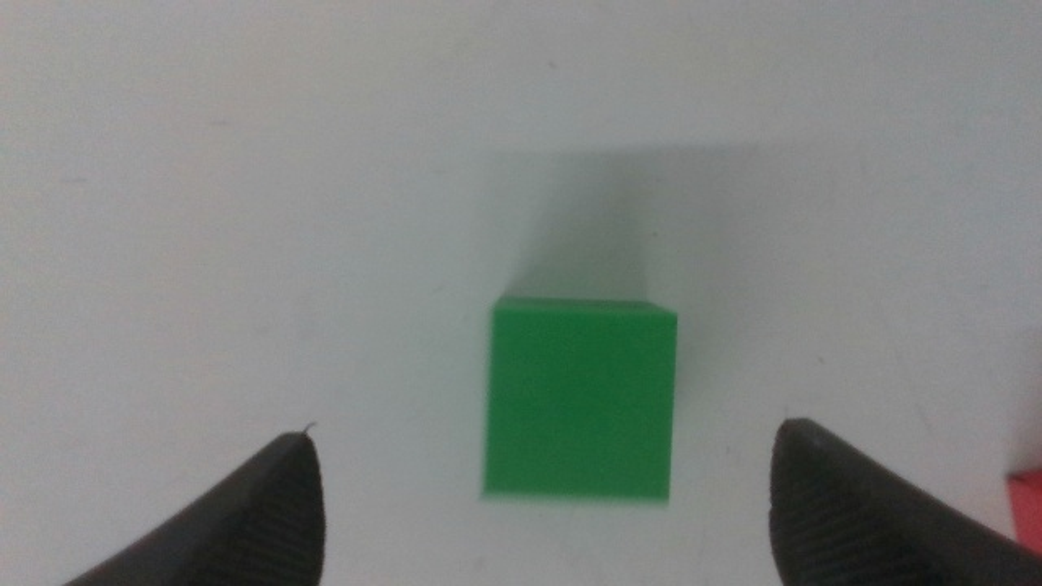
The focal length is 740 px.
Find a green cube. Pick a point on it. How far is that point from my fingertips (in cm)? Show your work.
Where the fingertips would meet: pixel (544, 485), depth ≈ 11.9 cm
Green cube: pixel (583, 352), depth ≈ 19.5 cm
Ahead = object depth - fingertip depth = 19.5 - 11.9 = 7.6 cm
Right of the fingertips ≈ 1.3 cm
Down from the fingertips ≈ -1.5 cm
Distance = sqrt(ahead^2 + right^2 + down^2) = sqrt(7.6^2 + 1.3^2 + (-1.5)^2) = 7.9 cm
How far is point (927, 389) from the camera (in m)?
0.247
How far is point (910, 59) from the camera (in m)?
0.246
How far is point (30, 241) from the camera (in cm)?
24.4
